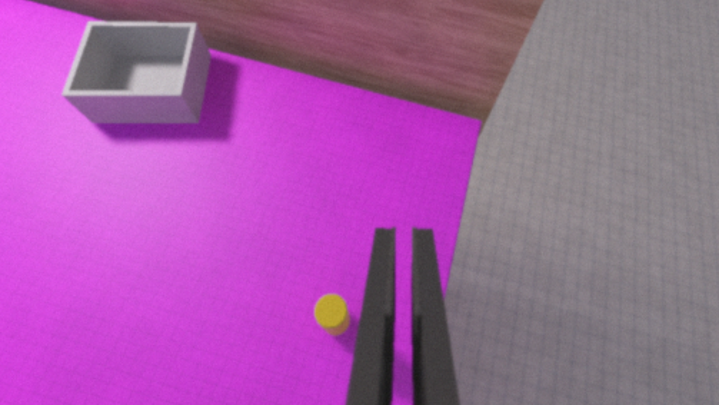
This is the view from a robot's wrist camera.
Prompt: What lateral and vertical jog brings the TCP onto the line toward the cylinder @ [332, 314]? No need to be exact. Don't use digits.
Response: six centimetres to the left, then seventeen centimetres down

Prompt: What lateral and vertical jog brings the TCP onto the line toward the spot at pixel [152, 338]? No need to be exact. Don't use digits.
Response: twenty-four centimetres to the left, then twenty-two centimetres down

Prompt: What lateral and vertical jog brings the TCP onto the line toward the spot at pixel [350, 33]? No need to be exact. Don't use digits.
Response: six centimetres to the left, then seven centimetres up

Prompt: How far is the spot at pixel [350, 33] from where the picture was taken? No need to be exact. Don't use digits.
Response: fifty-two centimetres

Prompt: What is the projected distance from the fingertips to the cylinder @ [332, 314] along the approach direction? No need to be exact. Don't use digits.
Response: twenty-four centimetres

